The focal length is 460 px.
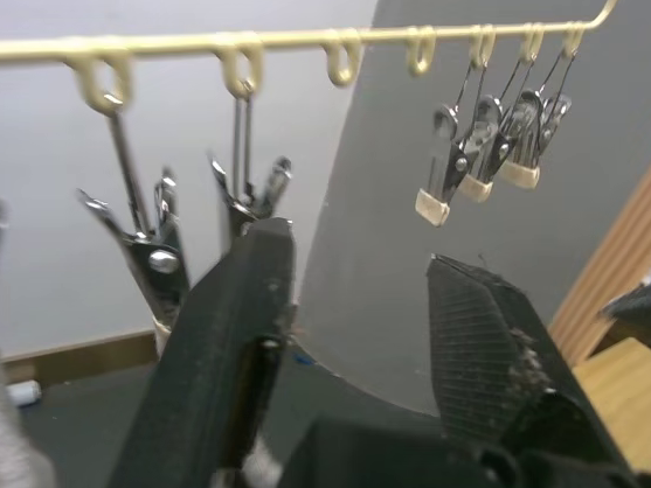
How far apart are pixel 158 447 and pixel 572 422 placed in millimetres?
53

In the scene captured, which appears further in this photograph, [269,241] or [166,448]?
[269,241]

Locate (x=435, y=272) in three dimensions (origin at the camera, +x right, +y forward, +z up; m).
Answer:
(0.025, 0.105, -0.006)

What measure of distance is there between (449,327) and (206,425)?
53mm

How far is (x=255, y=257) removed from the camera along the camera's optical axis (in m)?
0.081

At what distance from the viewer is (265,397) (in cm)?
6.7

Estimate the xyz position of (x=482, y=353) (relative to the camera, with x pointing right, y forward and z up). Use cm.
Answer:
(2.6, 7.7, -1.8)

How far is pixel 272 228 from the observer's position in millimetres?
93

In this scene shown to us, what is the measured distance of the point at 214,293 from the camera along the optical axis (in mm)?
72

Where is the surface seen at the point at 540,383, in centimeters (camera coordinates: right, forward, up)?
(3.0, 6.5, -1.9)

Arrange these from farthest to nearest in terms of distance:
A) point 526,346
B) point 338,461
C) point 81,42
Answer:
point 81,42
point 526,346
point 338,461

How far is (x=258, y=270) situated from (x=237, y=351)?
0.018m

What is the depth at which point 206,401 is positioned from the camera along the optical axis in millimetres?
55

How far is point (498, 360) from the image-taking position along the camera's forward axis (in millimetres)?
73

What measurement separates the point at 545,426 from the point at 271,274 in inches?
1.82

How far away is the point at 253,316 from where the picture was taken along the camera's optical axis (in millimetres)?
68

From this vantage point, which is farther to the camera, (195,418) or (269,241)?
(269,241)

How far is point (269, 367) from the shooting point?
6.6cm

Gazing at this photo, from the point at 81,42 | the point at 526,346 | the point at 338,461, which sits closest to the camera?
the point at 338,461

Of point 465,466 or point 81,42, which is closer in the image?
point 465,466

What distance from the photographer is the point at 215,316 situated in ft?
0.220

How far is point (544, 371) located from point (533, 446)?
10mm
